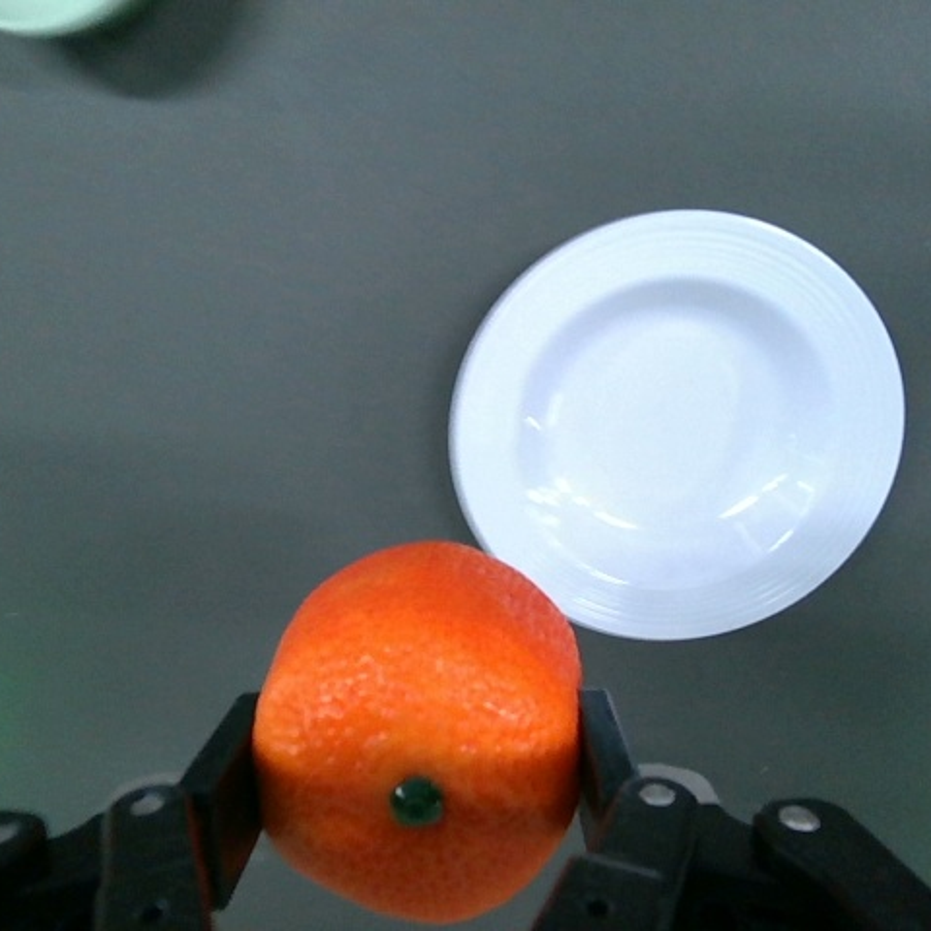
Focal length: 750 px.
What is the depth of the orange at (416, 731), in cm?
13.5
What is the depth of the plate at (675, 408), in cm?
38.8
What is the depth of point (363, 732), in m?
0.124
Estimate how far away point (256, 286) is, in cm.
39.8
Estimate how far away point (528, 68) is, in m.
0.357
